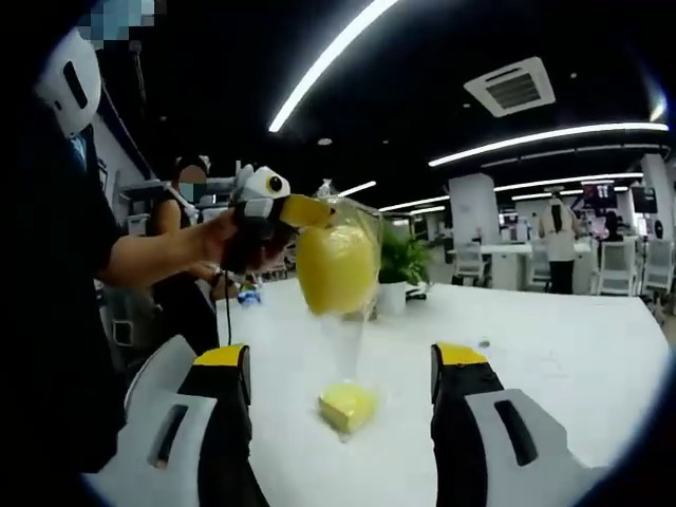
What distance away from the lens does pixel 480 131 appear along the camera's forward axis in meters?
2.763

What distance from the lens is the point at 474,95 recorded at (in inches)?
63.44

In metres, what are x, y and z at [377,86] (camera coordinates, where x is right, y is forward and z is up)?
(0.449, 2.090, 1.931)

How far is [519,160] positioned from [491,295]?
4936 millimetres

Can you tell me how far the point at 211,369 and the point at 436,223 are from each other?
18.741ft

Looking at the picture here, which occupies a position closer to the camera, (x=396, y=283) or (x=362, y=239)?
(x=362, y=239)

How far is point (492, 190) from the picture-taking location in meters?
4.375

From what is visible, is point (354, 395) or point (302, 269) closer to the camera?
point (302, 269)

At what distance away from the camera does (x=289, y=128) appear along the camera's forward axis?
116.71 inches

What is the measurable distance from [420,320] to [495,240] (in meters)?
4.917

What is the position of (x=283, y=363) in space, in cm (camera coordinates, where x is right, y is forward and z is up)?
(-14.7, 52.2, -30.0)

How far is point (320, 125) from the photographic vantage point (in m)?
2.978

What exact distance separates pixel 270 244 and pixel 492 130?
13.186ft

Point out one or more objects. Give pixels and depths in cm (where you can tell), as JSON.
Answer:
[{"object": "potted plant", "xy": [399, 268], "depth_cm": 80.6}, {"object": "yellow silicone block", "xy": [348, 407], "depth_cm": 29.9}, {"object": "white table", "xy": [550, 360]}]

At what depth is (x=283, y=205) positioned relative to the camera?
20.1 centimetres

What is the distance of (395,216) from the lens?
545.2 centimetres

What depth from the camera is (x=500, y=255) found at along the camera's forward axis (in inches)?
95.86

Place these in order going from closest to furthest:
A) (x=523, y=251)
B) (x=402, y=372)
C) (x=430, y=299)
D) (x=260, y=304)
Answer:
(x=402, y=372) < (x=430, y=299) < (x=260, y=304) < (x=523, y=251)
